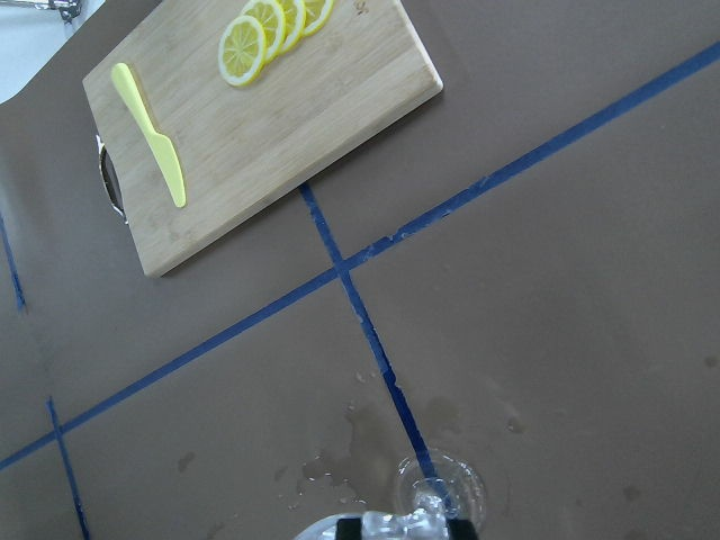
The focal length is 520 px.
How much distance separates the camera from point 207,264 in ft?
1.622

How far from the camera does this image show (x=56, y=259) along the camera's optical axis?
1.945ft

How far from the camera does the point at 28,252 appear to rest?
616 mm

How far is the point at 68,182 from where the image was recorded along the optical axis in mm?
590

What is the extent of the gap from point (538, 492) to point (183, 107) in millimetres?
443

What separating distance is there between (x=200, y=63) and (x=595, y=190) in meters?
0.364

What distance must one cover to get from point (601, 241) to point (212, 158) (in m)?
0.334

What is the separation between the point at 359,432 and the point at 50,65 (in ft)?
1.824

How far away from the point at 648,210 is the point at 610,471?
17.1 centimetres

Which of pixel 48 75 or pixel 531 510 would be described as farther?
pixel 48 75

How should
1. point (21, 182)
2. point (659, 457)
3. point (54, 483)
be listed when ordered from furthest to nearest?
point (21, 182) > point (54, 483) > point (659, 457)

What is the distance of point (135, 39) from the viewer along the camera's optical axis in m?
0.524

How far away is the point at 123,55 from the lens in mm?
530

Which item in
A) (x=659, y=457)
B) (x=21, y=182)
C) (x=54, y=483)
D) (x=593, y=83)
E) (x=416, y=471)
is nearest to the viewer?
(x=659, y=457)

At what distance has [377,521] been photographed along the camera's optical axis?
17.2 cm

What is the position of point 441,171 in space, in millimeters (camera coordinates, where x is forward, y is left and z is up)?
(396, -61, 74)

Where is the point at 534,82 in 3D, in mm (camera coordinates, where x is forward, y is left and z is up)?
(368, -123, 131)

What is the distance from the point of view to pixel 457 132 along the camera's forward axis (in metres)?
0.391

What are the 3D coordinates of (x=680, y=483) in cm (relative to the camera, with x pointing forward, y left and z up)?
(32.0, -19.7, -13.3)

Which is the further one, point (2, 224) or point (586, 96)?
point (2, 224)

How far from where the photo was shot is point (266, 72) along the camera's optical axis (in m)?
0.452

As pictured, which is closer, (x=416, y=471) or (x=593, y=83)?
(x=593, y=83)

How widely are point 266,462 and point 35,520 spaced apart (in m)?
0.342
